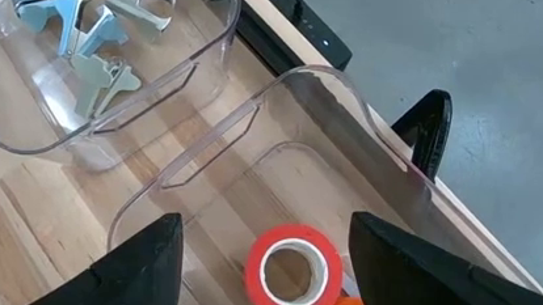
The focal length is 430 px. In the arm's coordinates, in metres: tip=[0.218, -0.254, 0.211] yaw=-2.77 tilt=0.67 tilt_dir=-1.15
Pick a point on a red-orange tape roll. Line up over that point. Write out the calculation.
Red-orange tape roll: pixel (293, 272)
Going straight down, the gripper lands at: (257, 264)
Error right in the image ≈ 0.028 m
Error up in the image ≈ -0.002 m
Image right, in the arm's axes = (cos(yaw), sin(yaw)) = (cos(-2.77), sin(-2.77)) = (-0.932, -0.363)
Image up, in the arm's axes = (-sin(yaw), cos(yaw)) = (0.363, -0.932)
Move = error right × image right + error up × image up = 0.028 × (-0.932, -0.363) + (-0.002) × (0.363, -0.932) = (-0.027, -0.008) m
Goal = tip + move = (0.218, -0.254) + (-0.027, -0.008) = (0.191, -0.262) m
Distance to move = √((-0.027)² + (-0.008)²) = 0.028 m
Lined up before moving (within 0.02 m)? 0.028 ≥ 0.02, so no
